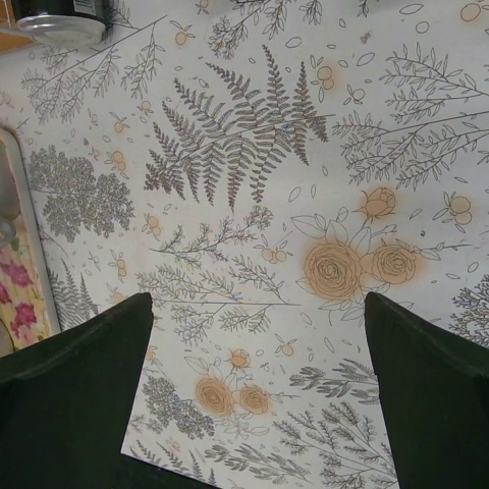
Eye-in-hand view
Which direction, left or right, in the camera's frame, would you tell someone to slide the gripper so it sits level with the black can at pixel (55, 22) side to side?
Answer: Left.
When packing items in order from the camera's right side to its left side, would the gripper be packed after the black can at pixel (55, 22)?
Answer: No.
